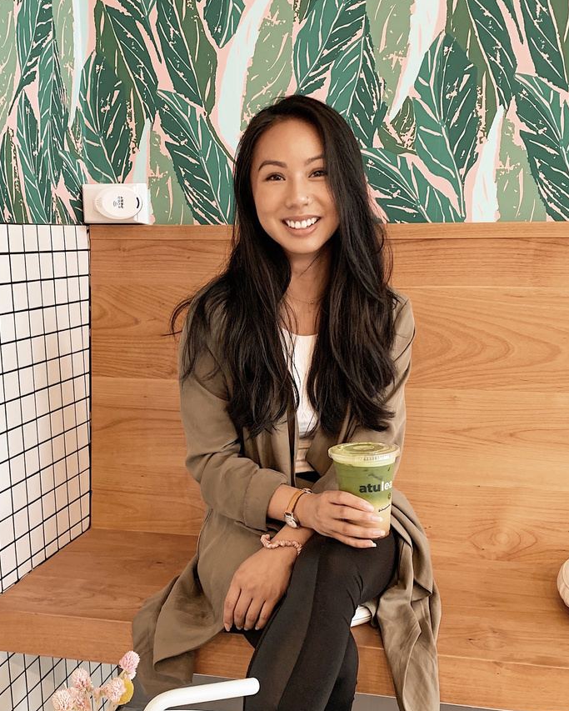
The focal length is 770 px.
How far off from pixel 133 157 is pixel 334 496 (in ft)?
3.58

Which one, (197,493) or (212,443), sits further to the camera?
(197,493)

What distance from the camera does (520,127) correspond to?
1.80 meters

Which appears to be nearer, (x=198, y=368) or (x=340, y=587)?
(x=340, y=587)

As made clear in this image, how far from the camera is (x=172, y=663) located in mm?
1425

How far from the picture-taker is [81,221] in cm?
197

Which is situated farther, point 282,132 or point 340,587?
point 282,132

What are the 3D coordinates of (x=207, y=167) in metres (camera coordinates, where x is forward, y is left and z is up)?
(1.94, 0.19, 0.46)

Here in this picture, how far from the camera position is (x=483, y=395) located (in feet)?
5.97

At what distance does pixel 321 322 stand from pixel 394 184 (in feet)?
1.51

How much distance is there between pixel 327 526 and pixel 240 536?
24 centimetres

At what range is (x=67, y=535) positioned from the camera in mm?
1907

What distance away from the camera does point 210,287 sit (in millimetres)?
1628

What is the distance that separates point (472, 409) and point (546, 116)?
2.24 ft

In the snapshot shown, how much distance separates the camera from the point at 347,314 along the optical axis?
61.5 inches

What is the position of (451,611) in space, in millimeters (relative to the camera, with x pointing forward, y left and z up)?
(1573, -344, -529)

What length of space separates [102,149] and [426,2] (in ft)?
2.79

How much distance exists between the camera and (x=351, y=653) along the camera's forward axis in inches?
50.6

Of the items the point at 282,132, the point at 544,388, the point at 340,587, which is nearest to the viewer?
the point at 340,587

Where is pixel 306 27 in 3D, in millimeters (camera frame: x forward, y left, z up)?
(1859, -50, 766)

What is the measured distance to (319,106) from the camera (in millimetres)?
1511

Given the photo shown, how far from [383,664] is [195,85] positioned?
4.57 feet

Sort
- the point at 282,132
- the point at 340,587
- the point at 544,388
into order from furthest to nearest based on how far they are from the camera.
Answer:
1. the point at 544,388
2. the point at 282,132
3. the point at 340,587
